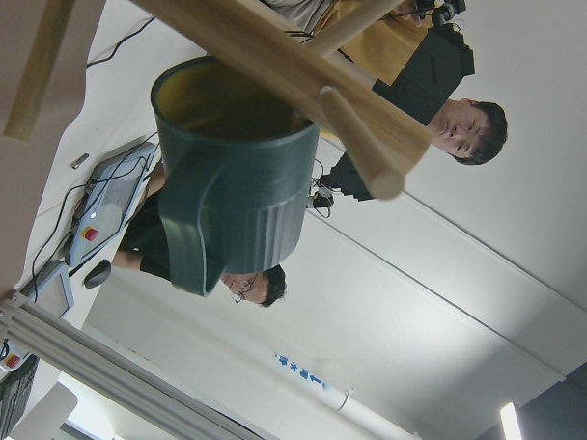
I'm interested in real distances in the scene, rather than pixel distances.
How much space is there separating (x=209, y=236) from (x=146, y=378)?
1.654 feet

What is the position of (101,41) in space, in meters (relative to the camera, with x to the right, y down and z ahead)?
(-0.287, -0.269, 0.679)

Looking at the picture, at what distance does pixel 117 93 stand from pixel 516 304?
2.56 meters

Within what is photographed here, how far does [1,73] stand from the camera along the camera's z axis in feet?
1.22

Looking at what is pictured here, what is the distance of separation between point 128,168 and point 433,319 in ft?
7.46

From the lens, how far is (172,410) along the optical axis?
635 millimetres

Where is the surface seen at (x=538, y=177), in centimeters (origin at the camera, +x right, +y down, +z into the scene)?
(127.7, -22.4, 232.6)

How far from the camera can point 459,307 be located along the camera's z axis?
2.72 meters

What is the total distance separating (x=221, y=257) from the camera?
23.5 cm

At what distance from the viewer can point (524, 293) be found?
2605 millimetres

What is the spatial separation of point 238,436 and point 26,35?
0.57 metres

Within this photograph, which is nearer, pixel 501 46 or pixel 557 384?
pixel 501 46

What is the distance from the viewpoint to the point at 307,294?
113.14 inches

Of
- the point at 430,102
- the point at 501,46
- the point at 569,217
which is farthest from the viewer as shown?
the point at 569,217

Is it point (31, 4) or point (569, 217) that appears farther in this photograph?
point (569, 217)

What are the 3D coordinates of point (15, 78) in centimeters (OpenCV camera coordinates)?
(-24.0, -12.2, 39.1)

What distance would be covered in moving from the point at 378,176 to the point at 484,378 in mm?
3200

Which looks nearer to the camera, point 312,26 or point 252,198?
point 252,198

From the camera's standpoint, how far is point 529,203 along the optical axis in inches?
94.14

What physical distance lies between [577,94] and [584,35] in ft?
0.87

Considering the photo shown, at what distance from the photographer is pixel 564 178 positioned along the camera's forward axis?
2.31m

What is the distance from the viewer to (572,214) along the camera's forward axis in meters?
2.37

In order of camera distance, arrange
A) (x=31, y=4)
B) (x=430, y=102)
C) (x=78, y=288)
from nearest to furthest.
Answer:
1. (x=31, y=4)
2. (x=430, y=102)
3. (x=78, y=288)
